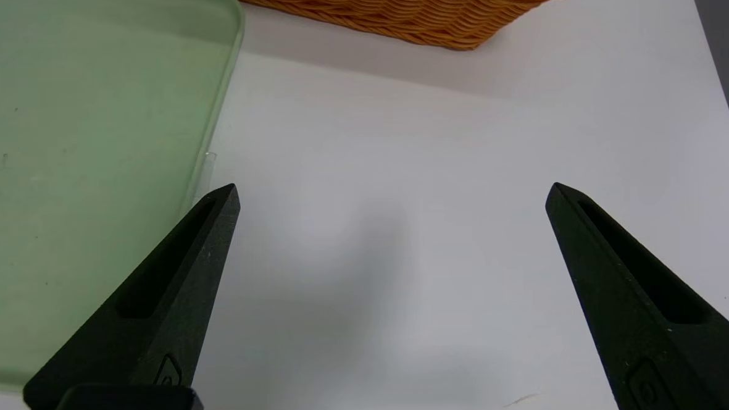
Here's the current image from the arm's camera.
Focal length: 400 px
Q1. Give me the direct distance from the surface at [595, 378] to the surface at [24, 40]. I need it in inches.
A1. 16.0 inches.

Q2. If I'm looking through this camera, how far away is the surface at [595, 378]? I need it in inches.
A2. 9.0 inches.

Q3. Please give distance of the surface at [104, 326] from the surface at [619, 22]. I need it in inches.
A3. 17.8 inches.

